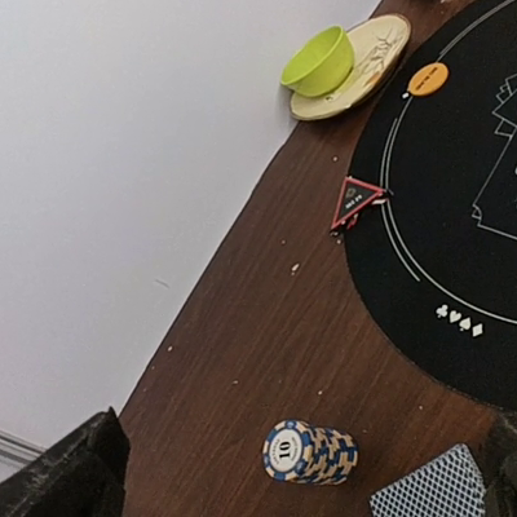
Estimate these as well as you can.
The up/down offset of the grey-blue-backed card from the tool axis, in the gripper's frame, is 14cm down.
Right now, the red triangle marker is 32cm from the gripper tips.
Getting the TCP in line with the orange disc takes 13cm right and 4cm up.
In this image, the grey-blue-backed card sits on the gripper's right.
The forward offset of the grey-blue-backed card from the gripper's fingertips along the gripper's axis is 6cm.
